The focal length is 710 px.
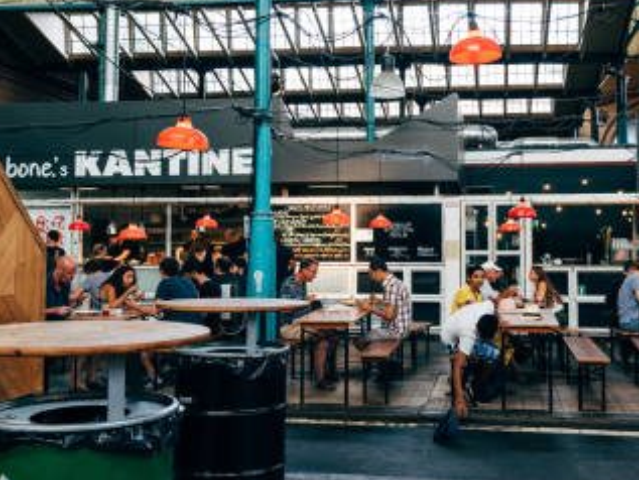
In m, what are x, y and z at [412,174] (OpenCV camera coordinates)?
(1.86, -1.31, 13.89)

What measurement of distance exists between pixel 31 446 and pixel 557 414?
6.13m

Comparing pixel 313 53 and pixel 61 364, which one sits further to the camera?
pixel 313 53

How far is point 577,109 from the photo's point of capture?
23748 mm

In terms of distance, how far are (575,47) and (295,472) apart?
49.6 feet

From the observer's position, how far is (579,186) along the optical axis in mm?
16730

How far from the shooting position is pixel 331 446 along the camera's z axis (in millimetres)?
6999

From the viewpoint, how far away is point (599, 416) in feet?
24.8

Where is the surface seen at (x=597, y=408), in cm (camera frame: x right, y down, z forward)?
(317, 191, 789)

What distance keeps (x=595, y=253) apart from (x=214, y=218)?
9.17 metres

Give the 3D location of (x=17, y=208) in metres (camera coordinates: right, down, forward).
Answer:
(-2.48, -0.27, 6.14)

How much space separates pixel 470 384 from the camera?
839cm

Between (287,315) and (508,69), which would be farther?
(508,69)

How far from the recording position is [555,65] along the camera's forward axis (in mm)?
19481

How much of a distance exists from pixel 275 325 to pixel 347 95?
42.4 ft

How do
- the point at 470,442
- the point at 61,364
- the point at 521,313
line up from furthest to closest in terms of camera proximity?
the point at 61,364
the point at 521,313
the point at 470,442

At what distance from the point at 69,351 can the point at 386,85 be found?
9.04 meters

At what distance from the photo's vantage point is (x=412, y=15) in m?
16.8

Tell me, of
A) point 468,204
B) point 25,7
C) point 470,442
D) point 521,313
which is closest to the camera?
point 470,442

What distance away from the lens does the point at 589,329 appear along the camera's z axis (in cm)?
1386

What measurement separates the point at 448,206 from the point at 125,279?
6871mm

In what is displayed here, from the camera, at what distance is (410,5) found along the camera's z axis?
16.3 meters

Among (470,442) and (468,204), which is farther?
(468,204)
